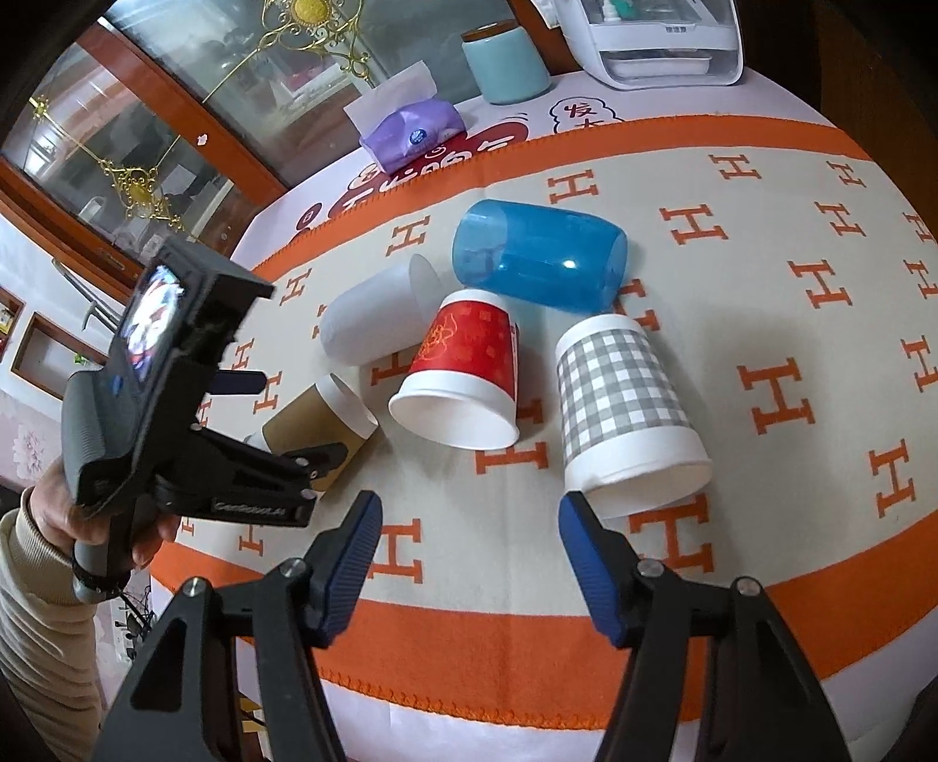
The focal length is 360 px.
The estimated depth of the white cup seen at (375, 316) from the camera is 24 centimetres.
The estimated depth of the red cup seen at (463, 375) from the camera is 17 centimetres.
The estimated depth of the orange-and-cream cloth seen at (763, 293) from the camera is 18 centimetres.
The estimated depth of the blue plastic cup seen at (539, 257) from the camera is 20 centimetres.
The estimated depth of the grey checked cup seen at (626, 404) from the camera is 13 centimetres.
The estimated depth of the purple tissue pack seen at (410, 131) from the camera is 38 centimetres.
